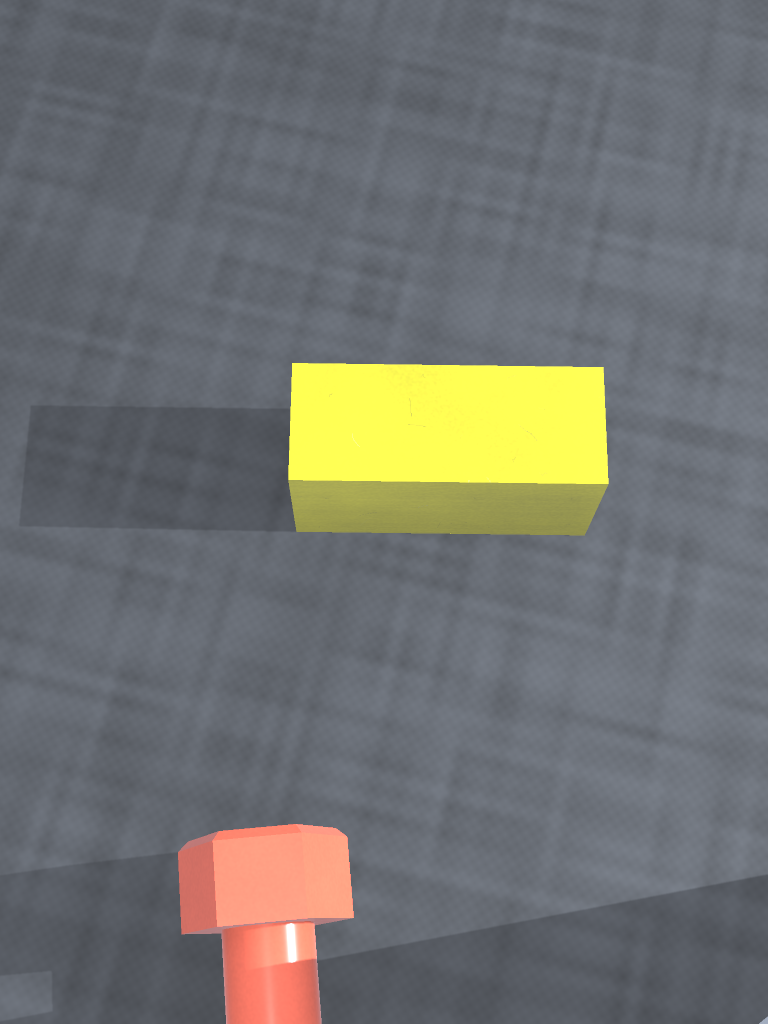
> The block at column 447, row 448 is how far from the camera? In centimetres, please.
From the lens, the block at column 447, row 448 is about 31 cm away.
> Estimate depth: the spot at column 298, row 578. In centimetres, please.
From the lens, the spot at column 298, row 578 is about 34 cm away.
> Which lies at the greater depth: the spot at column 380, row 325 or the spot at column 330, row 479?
Comparing the spot at column 380, row 325 with the spot at column 330, row 479, the object at greater depth is the spot at column 380, row 325.
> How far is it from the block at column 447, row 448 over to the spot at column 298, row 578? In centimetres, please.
Measured point to point, the block at column 447, row 448 and the spot at column 298, row 578 are 5 cm apart.
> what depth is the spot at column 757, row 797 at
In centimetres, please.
The z-distance from the camera to the spot at column 757, row 797 is 32 cm.
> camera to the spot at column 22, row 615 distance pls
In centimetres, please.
The spot at column 22, row 615 sits 33 cm from the camera.
